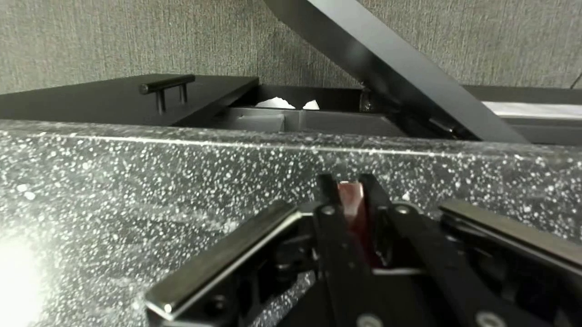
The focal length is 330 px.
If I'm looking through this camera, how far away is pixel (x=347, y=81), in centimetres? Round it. 102
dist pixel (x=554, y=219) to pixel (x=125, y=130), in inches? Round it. 11
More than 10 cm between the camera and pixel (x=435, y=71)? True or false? True.
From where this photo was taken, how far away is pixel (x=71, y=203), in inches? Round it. 9
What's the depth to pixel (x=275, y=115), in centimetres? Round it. 57
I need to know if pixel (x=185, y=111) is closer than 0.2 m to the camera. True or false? False.
